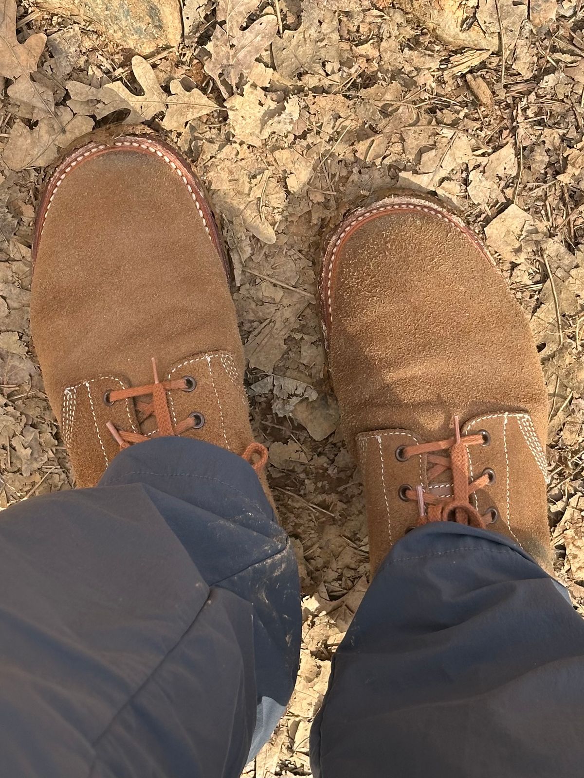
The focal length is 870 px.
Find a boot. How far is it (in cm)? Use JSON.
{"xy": [435, 377], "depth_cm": 42.7}
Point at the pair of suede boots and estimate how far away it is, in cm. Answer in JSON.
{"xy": [374, 317], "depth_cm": 43.8}
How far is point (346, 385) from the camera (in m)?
0.438
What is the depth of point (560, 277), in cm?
44.7
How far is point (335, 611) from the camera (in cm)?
45.9
